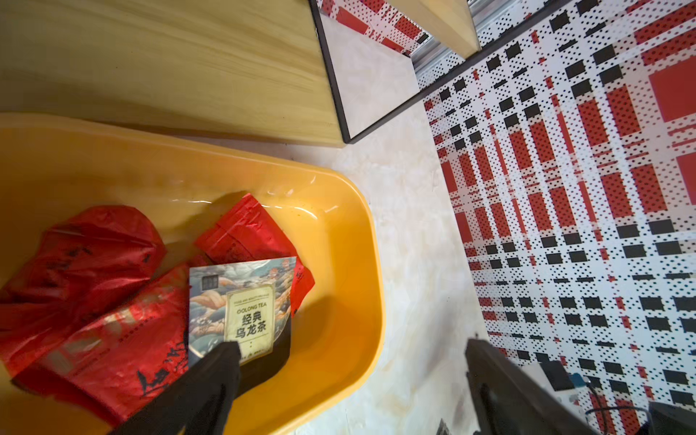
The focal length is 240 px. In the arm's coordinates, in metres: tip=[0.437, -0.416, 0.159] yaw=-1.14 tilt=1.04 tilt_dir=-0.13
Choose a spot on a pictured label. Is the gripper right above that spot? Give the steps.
Pictured label: at (244, 311)
Where the gripper would land: (244, 334)
Error right in the image: about -0.004 m
Error up in the image: about 0.014 m
Image right, in the arm's axes = (cos(yaw), sin(yaw)) = (cos(-1.14), sin(-1.14)) = (0.418, -0.909)
Image up, in the arm's axes = (-sin(yaw), cos(yaw)) = (0.909, 0.418)
Move = error right * image right + error up * image up = -0.004 * (0.418, -0.909) + 0.014 * (0.909, 0.418) = (0.011, 0.009) m
Target = tip + move = (0.437, -0.416) + (0.011, 0.009) = (0.448, -0.407) m
Length of the move = sqrt(0.011^2 + 0.009^2) = 0.014 m
Lined up (within 0.02 m)? 0.014 < 0.02, so yes
